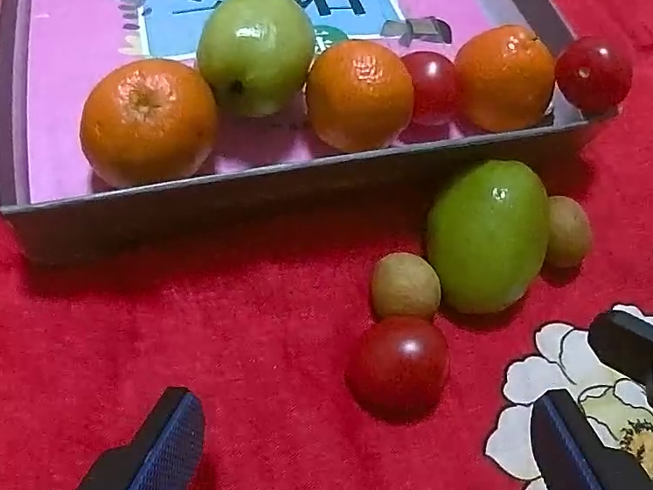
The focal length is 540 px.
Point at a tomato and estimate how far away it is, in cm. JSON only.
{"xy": [395, 375], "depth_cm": 15.4}
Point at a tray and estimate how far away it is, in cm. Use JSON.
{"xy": [45, 67], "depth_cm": 16.6}
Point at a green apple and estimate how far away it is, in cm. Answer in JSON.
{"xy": [254, 52], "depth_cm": 15.1}
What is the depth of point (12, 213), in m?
0.115
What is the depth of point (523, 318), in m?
0.192
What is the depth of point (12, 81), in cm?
14.7
